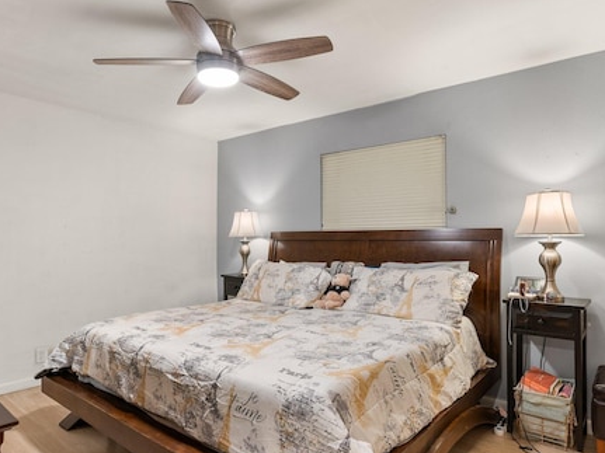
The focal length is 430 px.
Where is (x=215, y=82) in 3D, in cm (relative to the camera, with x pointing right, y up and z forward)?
(-49, 80, 239)

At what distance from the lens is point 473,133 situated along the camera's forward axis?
11.0ft

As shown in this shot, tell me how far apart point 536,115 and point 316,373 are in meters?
2.49

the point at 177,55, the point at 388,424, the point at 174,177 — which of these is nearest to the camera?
the point at 388,424

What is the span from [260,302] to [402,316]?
3.93 ft

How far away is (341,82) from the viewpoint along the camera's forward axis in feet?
10.7

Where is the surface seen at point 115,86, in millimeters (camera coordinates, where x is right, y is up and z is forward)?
(-1426, 1064, 3211)

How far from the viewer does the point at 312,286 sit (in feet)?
11.1

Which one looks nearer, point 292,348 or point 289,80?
point 292,348

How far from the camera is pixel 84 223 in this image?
374 centimetres

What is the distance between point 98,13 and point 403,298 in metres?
2.47

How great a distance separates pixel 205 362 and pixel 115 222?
2.60 m

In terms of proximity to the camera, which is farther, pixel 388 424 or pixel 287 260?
pixel 287 260

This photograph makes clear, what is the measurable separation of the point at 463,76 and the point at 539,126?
63 centimetres

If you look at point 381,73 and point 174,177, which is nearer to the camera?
point 381,73

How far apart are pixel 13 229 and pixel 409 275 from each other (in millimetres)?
3119

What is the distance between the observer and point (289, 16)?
7.49 ft

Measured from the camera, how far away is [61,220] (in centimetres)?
359

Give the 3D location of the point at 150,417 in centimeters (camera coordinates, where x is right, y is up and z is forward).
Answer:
(-75, -95, 202)

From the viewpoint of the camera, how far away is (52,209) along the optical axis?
3537 millimetres

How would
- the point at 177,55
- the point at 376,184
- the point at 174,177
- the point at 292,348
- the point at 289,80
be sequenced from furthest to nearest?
the point at 174,177, the point at 376,184, the point at 289,80, the point at 177,55, the point at 292,348

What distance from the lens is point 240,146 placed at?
483 centimetres

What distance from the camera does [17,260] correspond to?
3.31 metres
